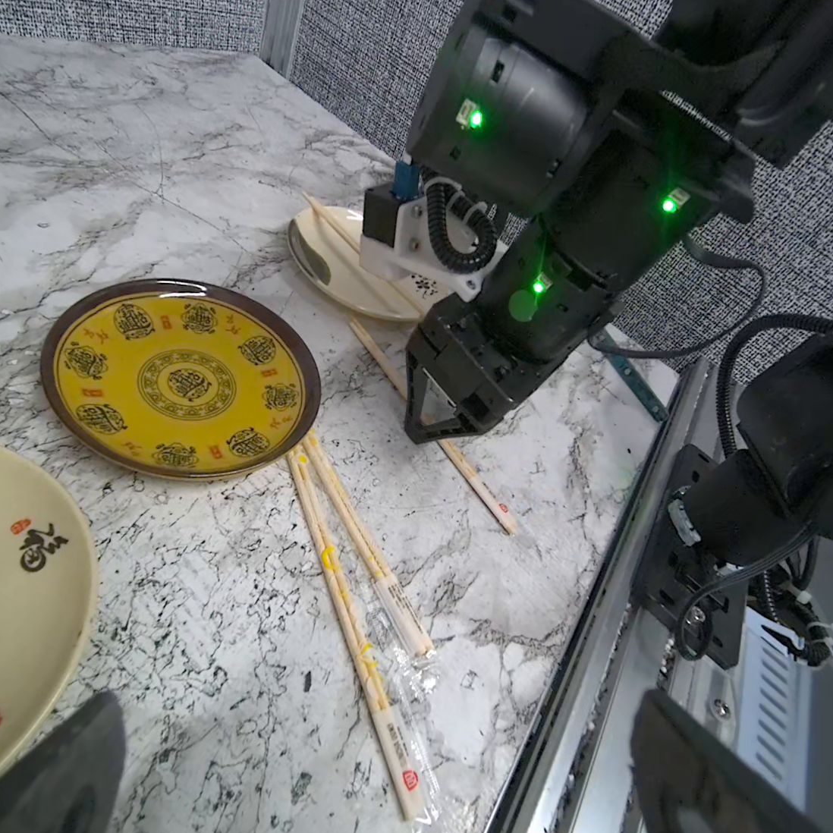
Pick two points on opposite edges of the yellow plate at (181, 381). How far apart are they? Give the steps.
True size ≈ 14.7 cm
Opposite edges: (42, 379), (319, 379)
Apparent size = 319 − 42 = 277 px
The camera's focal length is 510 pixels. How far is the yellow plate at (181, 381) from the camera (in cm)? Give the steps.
Distance from the camera = focal length × true size / apparent size = 510 × 14.7 / 277 = 27.1 cm
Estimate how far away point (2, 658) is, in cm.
18.6
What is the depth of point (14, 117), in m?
0.404
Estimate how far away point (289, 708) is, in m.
0.212
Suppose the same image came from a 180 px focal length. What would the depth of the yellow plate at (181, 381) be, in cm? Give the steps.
Distance from the camera = focal length × true size / apparent size = 180 × 14.7 / 277 = 9.6 cm
